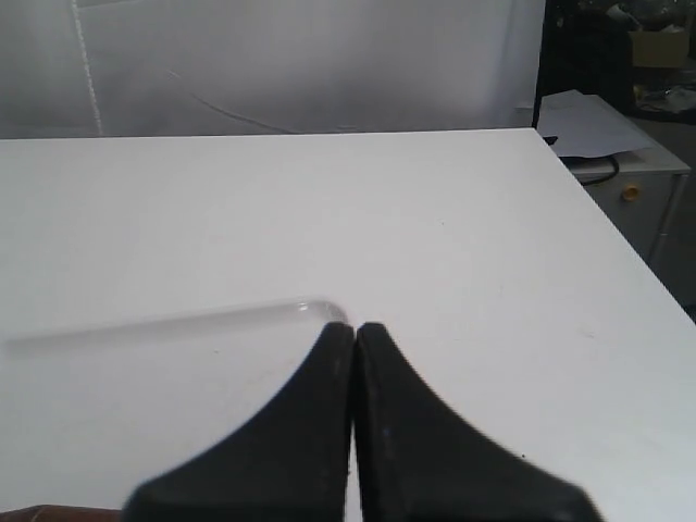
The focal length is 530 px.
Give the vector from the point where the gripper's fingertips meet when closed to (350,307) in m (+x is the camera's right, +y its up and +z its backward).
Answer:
(0.002, -0.018, -0.298)

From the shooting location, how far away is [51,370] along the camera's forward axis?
0.37 metres

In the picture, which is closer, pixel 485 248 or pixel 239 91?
pixel 485 248

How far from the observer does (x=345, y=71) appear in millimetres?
766

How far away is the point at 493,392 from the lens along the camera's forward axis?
0.35 meters

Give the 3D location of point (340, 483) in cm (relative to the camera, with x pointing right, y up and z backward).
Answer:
(-0.1, -2.6, -5.8)

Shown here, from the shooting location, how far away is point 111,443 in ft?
1.04

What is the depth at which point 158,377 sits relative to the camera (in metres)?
0.36

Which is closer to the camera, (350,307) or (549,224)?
(350,307)

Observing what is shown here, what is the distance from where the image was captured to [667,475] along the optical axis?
11.74 inches

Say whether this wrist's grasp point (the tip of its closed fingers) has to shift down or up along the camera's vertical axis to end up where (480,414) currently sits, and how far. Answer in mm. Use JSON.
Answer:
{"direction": "down", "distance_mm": 74}

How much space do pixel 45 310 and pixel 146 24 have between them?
453 millimetres

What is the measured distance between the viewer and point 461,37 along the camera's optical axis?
754mm

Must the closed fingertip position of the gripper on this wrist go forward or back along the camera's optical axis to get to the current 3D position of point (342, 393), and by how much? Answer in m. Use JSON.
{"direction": "back", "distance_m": 0.035}

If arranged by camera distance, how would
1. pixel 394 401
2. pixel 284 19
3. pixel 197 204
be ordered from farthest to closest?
pixel 284 19 > pixel 197 204 > pixel 394 401

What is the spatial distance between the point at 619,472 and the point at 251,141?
55.0 centimetres

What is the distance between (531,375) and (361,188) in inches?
11.55

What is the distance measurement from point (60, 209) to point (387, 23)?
0.47m

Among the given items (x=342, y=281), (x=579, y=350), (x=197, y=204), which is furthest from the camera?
(x=197, y=204)

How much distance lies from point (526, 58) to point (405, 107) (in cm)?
18.5

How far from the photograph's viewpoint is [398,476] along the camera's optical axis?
5.9 cm

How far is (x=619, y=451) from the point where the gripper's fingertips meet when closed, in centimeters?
26.2

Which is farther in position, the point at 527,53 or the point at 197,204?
the point at 527,53

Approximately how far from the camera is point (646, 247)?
115.9 centimetres

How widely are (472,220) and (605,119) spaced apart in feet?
2.74

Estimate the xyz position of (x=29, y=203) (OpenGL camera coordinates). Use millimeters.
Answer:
(-328, 38, -561)

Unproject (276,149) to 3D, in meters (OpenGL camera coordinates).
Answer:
(-0.089, 0.116, -0.680)
